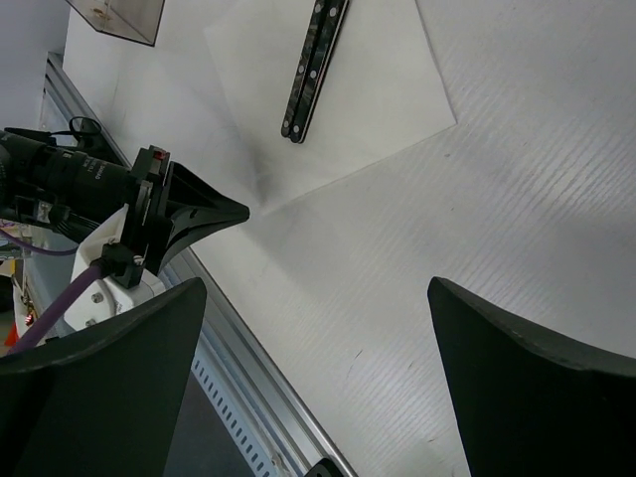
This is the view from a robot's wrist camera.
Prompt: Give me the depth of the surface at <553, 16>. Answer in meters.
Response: It's about 0.212 meters away.

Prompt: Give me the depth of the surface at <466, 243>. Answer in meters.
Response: It's about 0.255 meters away.

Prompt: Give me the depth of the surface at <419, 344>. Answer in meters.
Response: It's about 0.285 meters away.

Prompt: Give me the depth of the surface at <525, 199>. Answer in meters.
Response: It's about 0.230 meters away.

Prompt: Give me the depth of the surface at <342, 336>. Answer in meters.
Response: It's about 0.331 meters away.

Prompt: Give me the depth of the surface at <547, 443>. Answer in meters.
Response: It's about 0.074 meters away.

